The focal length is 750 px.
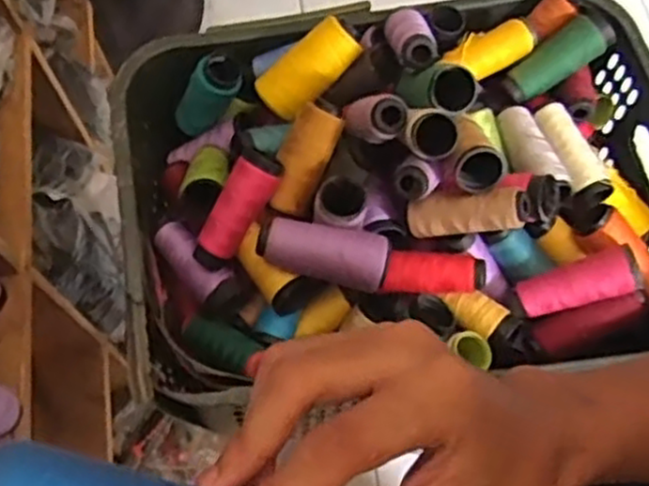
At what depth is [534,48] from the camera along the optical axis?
772 millimetres

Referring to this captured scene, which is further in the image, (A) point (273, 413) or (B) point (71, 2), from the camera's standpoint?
(B) point (71, 2)

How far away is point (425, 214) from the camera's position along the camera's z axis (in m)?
0.699

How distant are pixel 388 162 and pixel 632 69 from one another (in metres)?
0.288

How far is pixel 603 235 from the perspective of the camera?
0.713 m

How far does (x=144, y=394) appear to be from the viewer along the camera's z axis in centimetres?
63.3

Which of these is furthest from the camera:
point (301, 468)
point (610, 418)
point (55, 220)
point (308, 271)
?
point (55, 220)

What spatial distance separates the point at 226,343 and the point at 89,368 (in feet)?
1.603

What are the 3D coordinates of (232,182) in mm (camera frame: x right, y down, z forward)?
(-83, -55, 672)

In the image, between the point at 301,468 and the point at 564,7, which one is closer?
the point at 301,468

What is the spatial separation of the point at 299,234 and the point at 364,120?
0.428 feet

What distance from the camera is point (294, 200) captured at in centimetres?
70.0

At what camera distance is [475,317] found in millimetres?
701

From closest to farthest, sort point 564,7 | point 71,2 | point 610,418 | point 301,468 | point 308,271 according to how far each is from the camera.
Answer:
point 301,468
point 610,418
point 308,271
point 564,7
point 71,2

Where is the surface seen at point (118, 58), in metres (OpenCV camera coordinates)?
(-0.429, -0.384, 1.549)

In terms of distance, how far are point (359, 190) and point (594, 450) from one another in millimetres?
427

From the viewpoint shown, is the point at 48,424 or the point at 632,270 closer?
the point at 632,270

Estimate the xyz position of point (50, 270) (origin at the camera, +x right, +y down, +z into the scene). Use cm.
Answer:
(-37.2, 3.8, 100.9)

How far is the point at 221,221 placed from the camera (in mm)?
681

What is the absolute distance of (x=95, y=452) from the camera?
111.5 centimetres

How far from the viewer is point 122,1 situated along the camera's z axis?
4.978 feet

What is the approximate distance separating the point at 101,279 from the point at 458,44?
1.945ft

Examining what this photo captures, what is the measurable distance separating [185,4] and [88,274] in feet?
2.926
